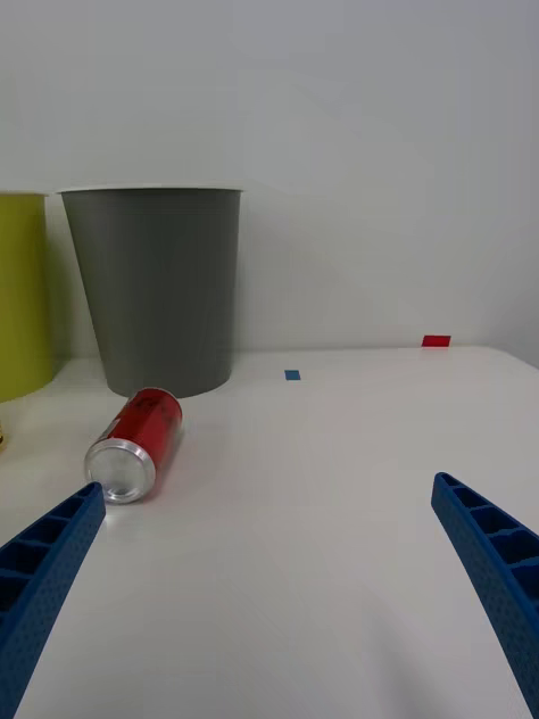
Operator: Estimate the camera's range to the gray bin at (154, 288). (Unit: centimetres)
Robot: Approximately 46.5 centimetres
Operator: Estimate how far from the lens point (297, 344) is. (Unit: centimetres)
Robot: Approximately 69.4 centimetres
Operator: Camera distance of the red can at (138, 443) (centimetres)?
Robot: Approximately 31.9 centimetres
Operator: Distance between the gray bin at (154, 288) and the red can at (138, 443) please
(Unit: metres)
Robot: Approximately 0.200 metres
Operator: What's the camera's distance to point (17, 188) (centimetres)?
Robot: Approximately 58.9 centimetres
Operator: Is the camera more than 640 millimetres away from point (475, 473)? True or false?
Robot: False
